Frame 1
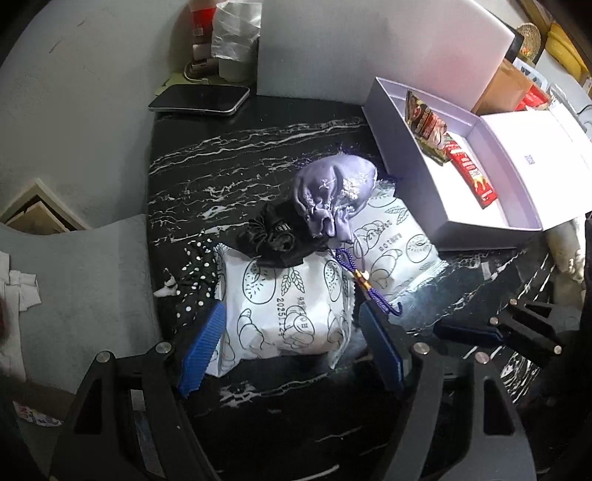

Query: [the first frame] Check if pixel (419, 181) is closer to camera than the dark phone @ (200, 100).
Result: yes
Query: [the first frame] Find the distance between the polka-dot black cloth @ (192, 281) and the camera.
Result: 15.5 centimetres
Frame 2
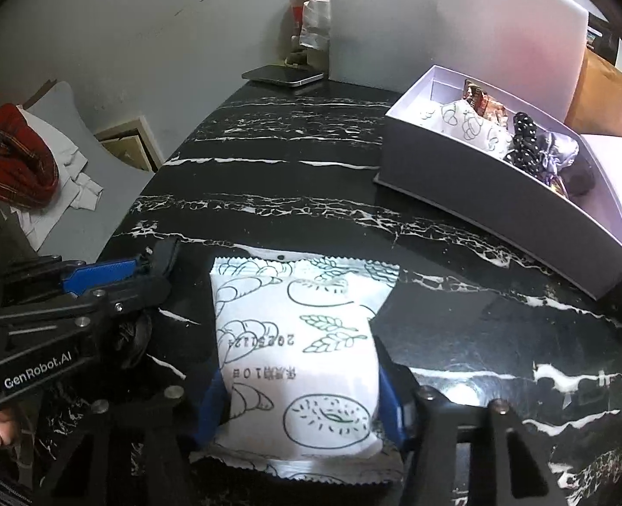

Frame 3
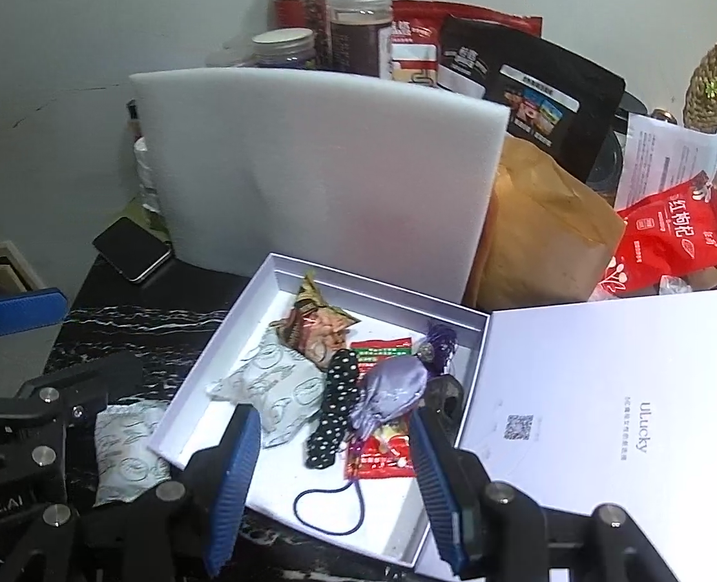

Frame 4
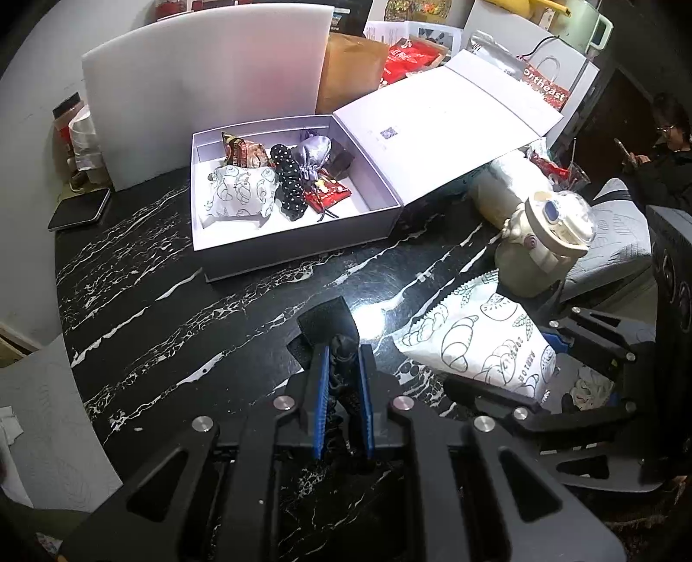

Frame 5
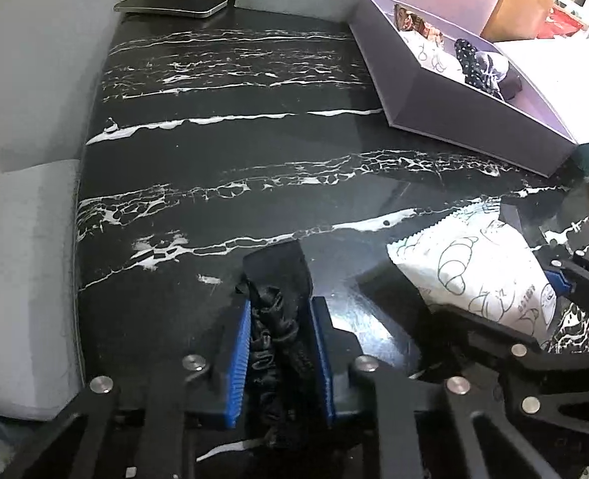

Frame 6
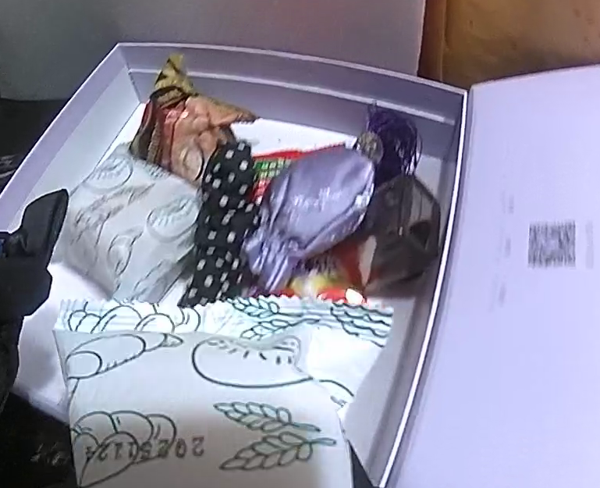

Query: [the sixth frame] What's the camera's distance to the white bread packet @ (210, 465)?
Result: 8.2 centimetres
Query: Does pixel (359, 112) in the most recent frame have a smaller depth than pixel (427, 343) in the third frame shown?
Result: yes
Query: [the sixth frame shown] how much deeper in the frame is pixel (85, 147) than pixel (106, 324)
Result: 16.7 centimetres
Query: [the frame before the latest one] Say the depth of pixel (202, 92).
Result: 22.6 centimetres
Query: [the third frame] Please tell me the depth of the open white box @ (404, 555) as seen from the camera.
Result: 26.5 centimetres
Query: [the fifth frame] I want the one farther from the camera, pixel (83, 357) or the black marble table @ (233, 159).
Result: the black marble table @ (233, 159)
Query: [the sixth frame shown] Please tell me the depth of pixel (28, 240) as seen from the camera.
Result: 14.5 centimetres
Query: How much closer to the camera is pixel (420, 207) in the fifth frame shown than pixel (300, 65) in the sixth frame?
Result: 6.4 centimetres
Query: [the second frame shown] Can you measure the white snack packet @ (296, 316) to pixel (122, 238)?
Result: 15.7 centimetres
